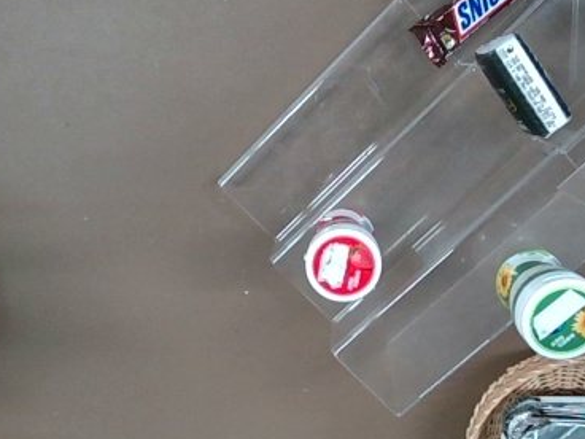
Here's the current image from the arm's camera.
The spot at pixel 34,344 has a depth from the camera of 64.8 cm.
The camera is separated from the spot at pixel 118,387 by 65.0 cm.
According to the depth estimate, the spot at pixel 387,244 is 59.2 cm from the camera.
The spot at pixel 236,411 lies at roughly 64.4 cm from the camera.
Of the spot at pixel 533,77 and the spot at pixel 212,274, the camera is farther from the spot at pixel 212,274.
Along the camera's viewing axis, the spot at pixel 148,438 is 66.0 cm out.
